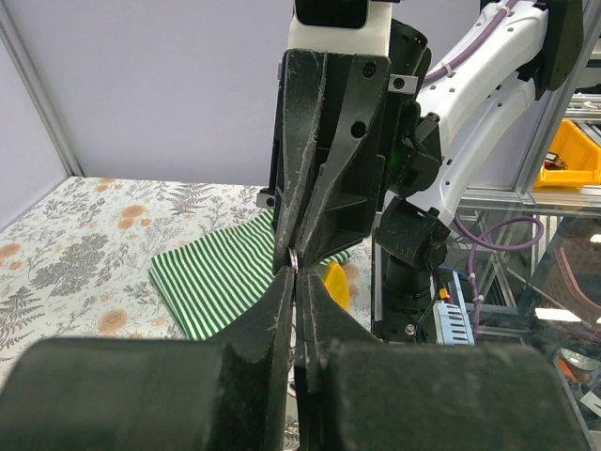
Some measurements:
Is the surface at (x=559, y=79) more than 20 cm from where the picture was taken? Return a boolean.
True
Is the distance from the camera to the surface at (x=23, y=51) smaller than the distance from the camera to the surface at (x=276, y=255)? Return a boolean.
False
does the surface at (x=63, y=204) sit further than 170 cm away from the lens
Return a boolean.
False
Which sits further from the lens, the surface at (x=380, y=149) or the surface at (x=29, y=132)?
surface at (x=29, y=132)
